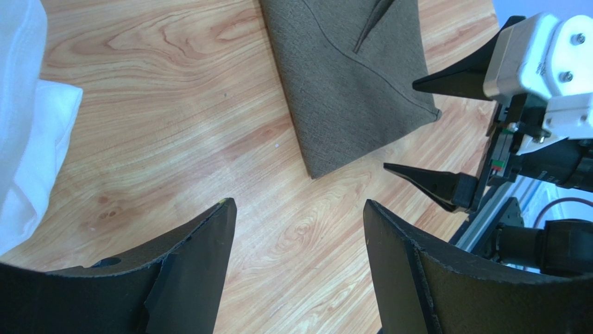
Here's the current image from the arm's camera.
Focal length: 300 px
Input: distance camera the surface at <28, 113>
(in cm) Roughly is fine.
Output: 16 cm.
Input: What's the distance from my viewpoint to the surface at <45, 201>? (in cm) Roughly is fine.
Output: 17 cm.
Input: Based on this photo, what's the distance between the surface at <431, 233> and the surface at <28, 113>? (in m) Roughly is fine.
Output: 0.44 m.
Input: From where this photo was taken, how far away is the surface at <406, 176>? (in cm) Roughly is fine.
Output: 29 cm.
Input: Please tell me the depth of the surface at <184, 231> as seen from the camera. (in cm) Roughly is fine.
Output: 10 cm.
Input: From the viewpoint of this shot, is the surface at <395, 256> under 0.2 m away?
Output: Yes.
